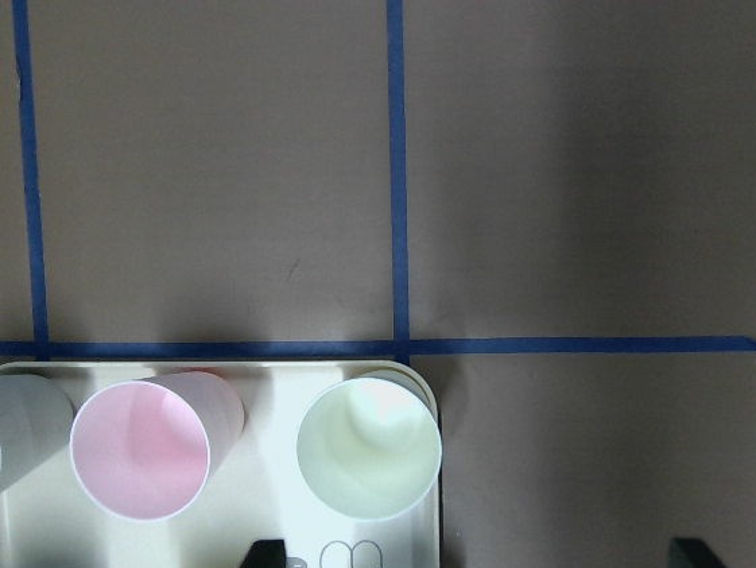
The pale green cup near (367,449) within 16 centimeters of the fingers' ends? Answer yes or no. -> no
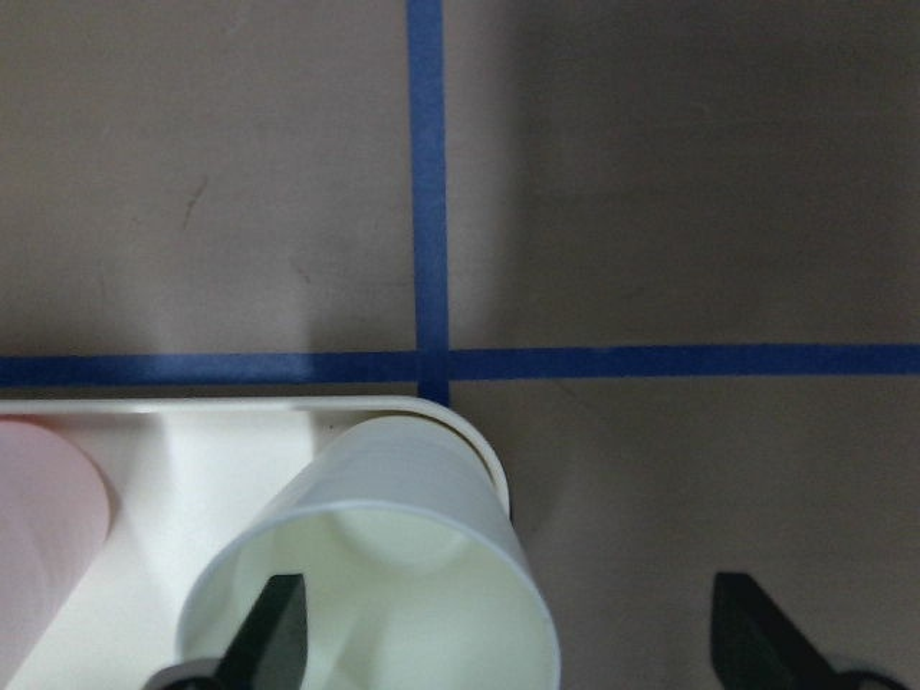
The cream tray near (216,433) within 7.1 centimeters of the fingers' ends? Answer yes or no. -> no
